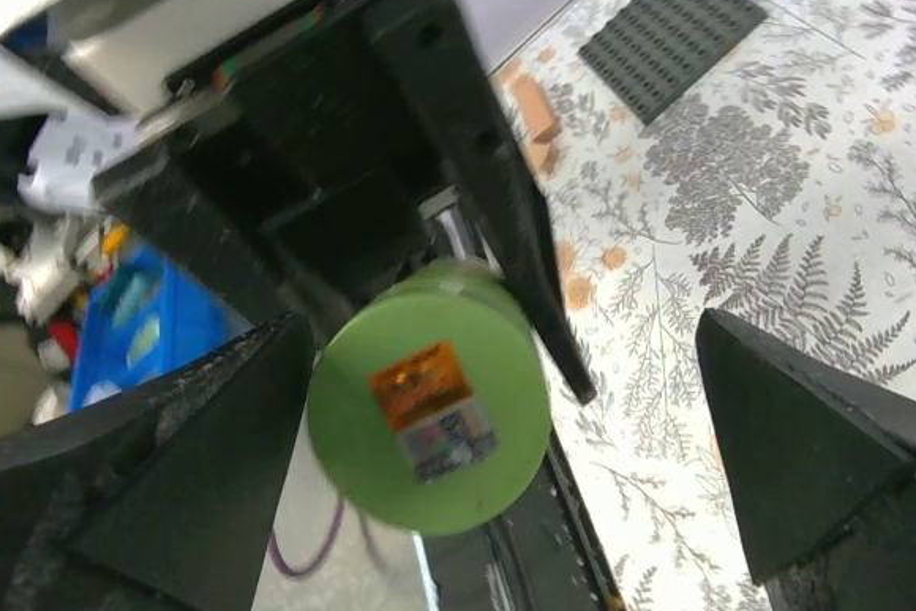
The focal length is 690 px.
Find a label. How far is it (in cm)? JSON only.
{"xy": [442, 430], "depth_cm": 13.3}
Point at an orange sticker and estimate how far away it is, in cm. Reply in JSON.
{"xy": [419, 386], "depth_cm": 13.3}
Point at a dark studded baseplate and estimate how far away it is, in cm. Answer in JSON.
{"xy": [689, 18], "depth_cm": 58.2}
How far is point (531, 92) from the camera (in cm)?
67.2
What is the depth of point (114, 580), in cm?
7.6
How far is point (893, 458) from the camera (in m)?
0.074
